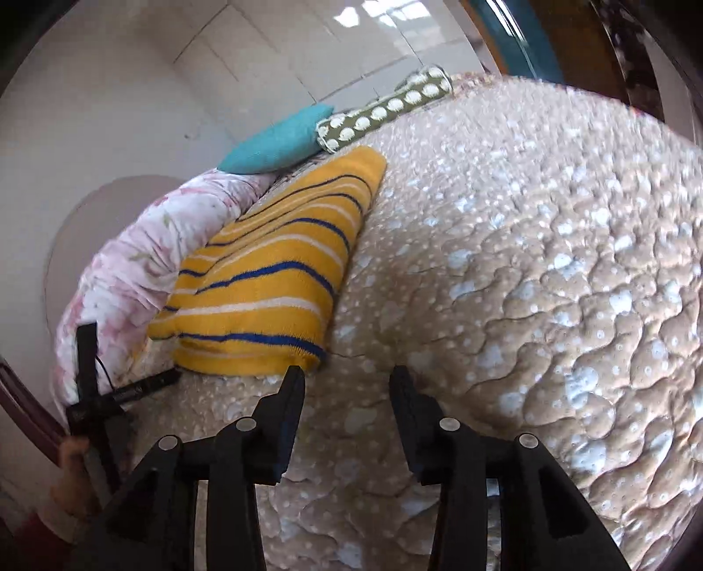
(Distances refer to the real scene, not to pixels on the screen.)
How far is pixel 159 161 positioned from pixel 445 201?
80.62 inches

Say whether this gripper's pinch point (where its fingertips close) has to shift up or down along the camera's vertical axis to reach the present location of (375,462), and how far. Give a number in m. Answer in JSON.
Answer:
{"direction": "down", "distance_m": 0.028}

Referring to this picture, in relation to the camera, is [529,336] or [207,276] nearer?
[529,336]

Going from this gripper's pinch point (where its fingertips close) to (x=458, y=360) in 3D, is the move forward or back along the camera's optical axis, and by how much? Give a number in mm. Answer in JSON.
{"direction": "back", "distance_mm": 25}

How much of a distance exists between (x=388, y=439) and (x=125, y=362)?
2.334ft

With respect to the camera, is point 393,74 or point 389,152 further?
point 393,74

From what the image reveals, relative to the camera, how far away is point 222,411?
0.17 metres

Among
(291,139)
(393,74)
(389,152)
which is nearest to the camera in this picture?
(389,152)

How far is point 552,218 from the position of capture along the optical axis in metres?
0.12

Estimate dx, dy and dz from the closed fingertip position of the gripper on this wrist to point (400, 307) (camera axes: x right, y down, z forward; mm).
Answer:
(28, -34, 14)

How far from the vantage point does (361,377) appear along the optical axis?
0.416 feet

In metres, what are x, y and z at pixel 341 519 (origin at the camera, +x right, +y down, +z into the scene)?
(-0.002, 0.087, 0.082)

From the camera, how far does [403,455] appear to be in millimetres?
90

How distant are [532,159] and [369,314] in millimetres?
193

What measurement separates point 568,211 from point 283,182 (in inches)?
36.16

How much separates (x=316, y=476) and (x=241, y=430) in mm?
52

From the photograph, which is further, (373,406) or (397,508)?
(373,406)

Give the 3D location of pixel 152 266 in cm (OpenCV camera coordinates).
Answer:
(-49.4, -9.1, 55.1)

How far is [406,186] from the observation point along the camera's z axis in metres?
0.25

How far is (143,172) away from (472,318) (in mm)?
2015

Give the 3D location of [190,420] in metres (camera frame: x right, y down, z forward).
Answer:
(-0.133, 0.100, 0.185)

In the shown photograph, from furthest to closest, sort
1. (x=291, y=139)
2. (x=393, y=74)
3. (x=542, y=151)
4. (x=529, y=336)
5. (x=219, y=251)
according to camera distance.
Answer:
1. (x=393, y=74)
2. (x=291, y=139)
3. (x=219, y=251)
4. (x=542, y=151)
5. (x=529, y=336)

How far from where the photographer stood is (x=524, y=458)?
5.4 centimetres

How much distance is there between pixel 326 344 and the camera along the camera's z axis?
15.5cm

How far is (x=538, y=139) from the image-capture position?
17.9 centimetres

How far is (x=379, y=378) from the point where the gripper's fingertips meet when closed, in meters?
0.02

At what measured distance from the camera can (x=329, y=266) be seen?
165mm
